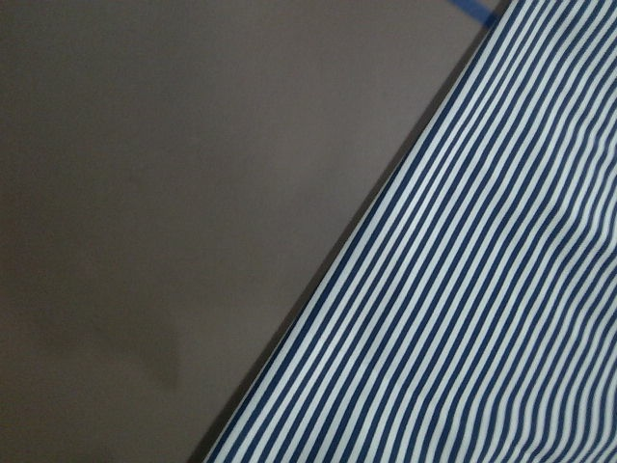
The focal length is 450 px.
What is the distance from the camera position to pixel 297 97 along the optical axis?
20.8 centimetres

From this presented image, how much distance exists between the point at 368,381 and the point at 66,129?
0.573ft

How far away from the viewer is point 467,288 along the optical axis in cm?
22.5

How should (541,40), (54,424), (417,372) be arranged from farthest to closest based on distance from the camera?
(541,40), (417,372), (54,424)

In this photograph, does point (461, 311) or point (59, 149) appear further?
point (461, 311)

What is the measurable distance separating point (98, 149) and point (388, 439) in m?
0.185

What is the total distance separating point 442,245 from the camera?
8.78 inches

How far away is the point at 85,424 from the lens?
0.600 feet

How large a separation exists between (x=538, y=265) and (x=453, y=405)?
0.280 ft

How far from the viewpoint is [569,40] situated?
0.809 feet

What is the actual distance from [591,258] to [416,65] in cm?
14.0

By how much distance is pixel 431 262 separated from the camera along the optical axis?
0.221 m

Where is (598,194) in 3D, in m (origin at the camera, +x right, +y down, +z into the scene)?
(0.158, -0.022, 0.245)

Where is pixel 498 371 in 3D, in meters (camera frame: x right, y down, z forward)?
(0.096, 0.070, 0.227)

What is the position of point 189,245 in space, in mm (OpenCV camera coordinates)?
(-52, 5, 195)

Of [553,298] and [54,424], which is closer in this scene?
[54,424]

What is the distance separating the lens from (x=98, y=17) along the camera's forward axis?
193 millimetres

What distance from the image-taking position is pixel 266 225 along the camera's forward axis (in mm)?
202

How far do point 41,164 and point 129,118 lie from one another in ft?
0.134

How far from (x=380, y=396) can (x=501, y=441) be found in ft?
0.225

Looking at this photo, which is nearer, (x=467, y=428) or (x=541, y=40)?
(x=467, y=428)

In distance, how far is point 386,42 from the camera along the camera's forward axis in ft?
0.712

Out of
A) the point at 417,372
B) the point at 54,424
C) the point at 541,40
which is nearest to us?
the point at 54,424
